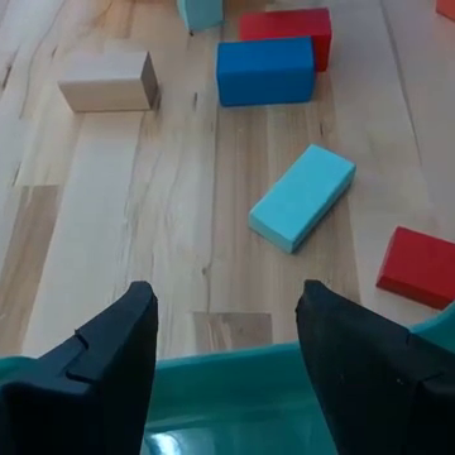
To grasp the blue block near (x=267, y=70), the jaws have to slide right.
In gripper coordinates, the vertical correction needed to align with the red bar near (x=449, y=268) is 2.5 centimetres down.
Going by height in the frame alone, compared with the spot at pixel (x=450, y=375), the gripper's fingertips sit higher.
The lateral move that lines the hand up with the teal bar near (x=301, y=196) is 5.0 centimetres to the right.
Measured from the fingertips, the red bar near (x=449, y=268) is 13.6 centimetres away.
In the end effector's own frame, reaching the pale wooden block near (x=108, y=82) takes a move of 6.4 centimetres to the left, 5.6 centimetres up and 19.3 centimetres forward.
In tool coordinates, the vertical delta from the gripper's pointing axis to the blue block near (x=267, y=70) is 6.3 centimetres up.
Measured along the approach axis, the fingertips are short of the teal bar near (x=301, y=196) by 11.7 centimetres.
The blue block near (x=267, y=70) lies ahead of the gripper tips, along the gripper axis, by 17.5 centimetres.
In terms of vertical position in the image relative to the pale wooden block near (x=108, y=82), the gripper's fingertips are further down.
